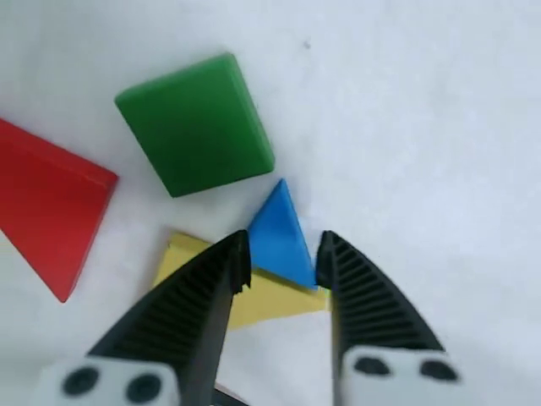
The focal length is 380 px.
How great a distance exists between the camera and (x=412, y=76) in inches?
4.20

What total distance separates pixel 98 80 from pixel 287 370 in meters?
0.145

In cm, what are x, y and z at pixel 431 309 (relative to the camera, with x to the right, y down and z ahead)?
(6.0, 4.2, 15.0)

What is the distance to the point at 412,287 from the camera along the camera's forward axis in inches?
5.72

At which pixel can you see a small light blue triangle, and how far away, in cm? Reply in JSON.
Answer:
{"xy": [279, 237], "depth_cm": 13.4}

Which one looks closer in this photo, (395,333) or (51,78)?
(395,333)

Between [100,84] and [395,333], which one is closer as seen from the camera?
[395,333]

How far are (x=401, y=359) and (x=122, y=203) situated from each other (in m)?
0.107

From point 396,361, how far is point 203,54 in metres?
0.093

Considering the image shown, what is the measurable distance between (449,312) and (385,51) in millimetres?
103

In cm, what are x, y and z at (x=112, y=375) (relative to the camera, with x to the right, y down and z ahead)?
(-3.2, 3.3, 7.4)

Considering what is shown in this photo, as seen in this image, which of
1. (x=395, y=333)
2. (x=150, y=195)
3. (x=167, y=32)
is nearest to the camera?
(x=395, y=333)

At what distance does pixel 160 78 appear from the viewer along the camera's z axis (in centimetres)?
10.8

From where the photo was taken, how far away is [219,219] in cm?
13.9

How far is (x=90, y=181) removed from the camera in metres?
0.124

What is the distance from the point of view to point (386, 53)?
0.343 feet

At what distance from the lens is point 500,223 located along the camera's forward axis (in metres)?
0.127

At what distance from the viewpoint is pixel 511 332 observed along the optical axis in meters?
0.152
